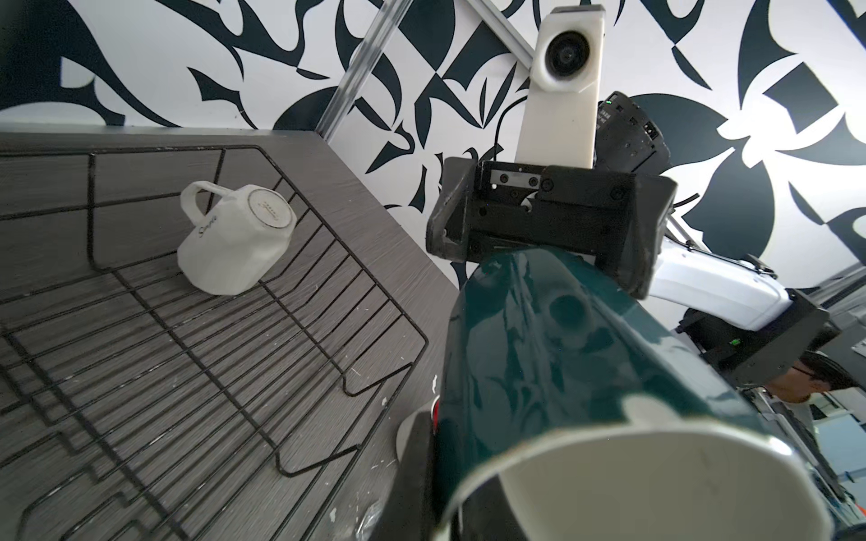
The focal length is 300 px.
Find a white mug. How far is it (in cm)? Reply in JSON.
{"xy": [235, 244], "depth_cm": 30.0}
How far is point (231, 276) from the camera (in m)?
0.327
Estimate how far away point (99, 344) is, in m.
0.273
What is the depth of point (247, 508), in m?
0.275
